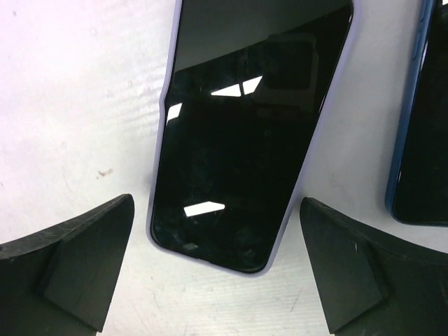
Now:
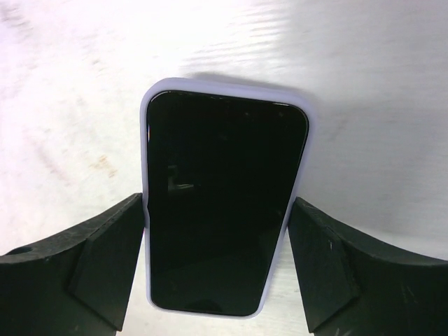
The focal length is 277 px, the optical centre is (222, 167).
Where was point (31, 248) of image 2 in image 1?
on the gripper
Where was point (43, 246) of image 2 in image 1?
on the gripper
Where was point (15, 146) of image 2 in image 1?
out of view
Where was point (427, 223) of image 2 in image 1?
out of view
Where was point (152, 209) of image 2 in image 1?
moved
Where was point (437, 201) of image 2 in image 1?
out of view
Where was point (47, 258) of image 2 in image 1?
on the gripper
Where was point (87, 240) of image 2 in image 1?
on the gripper
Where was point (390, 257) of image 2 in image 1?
on the gripper
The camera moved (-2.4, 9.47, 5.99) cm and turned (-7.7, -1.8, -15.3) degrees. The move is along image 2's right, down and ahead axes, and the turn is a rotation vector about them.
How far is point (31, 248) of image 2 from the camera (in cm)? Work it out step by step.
In image 1: it moves with the camera, so can't triangulate
Depth ≈ 7.5 cm
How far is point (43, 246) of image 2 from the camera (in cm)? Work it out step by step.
In image 1: it moves with the camera, so can't triangulate
Depth ≈ 7.6 cm
